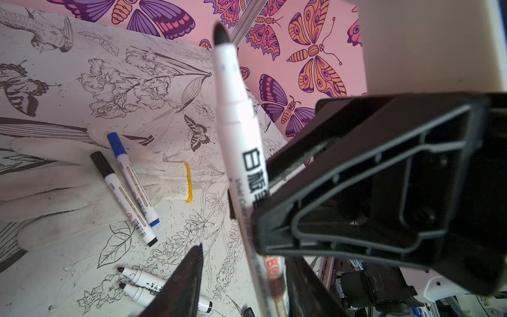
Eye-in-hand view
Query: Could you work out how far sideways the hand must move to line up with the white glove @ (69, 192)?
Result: Roughly 8.1 inches left.
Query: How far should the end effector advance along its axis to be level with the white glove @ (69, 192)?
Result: It's 4.1 inches.
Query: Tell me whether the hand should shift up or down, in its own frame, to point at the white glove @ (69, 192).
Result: Move the gripper down.
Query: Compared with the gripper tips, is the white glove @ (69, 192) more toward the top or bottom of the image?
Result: The white glove @ (69, 192) is nearer the top of the image than the gripper tips.
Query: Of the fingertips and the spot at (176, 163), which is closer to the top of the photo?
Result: The spot at (176, 163) is nearer the top of the photo than the fingertips.
